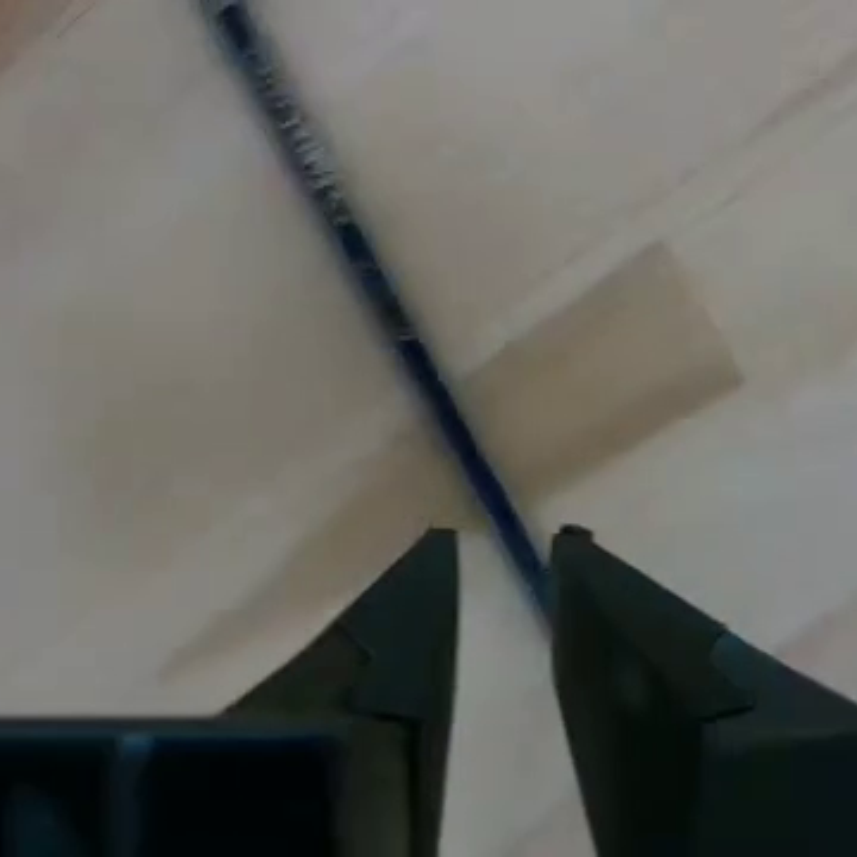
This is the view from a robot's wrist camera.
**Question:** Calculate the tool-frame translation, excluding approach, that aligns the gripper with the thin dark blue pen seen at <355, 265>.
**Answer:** 2.4 centimetres left; 3.8 centimetres up

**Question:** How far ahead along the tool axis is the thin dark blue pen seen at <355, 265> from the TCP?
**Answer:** ~3.1 centimetres

